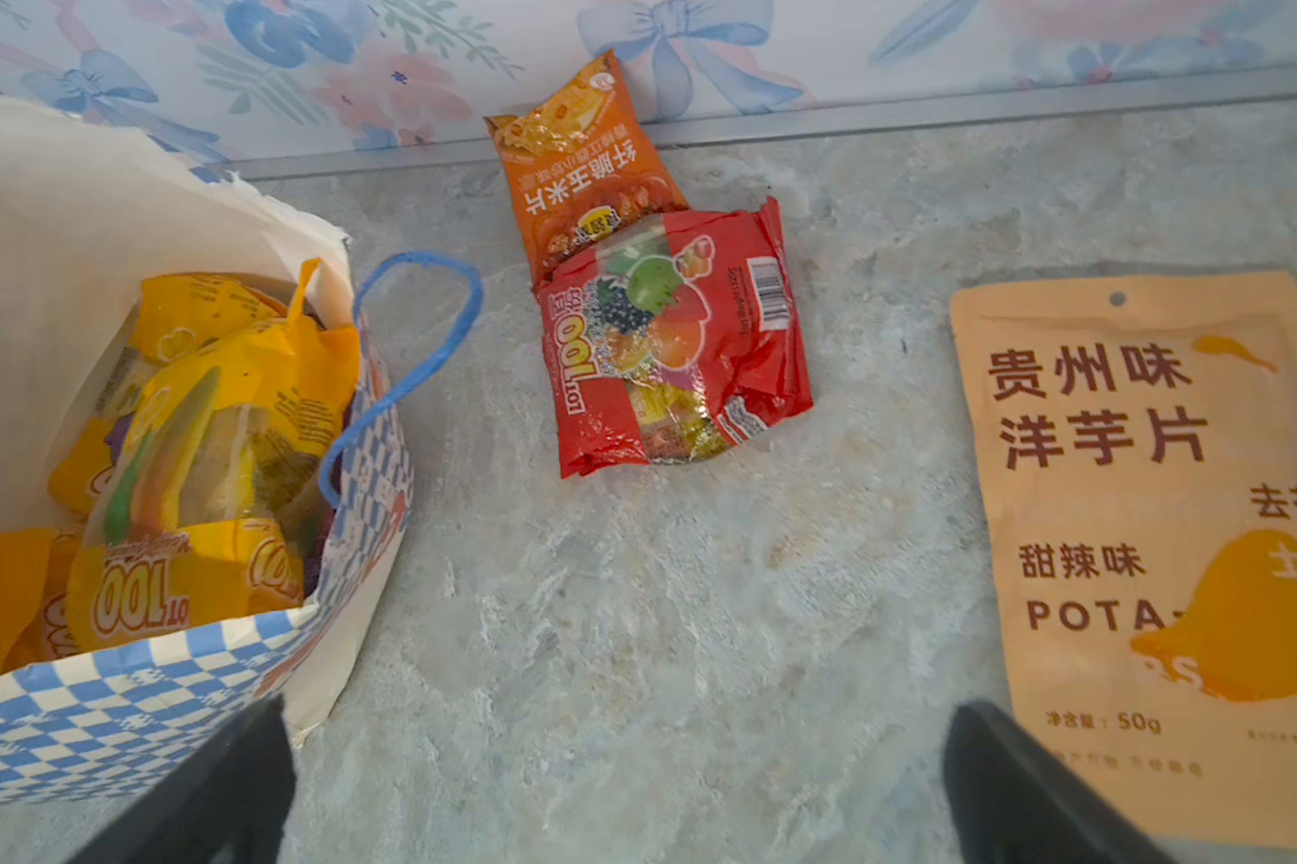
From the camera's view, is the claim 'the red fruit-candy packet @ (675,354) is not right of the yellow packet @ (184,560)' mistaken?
yes
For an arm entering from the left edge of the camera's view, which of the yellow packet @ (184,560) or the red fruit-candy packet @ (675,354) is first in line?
the yellow packet
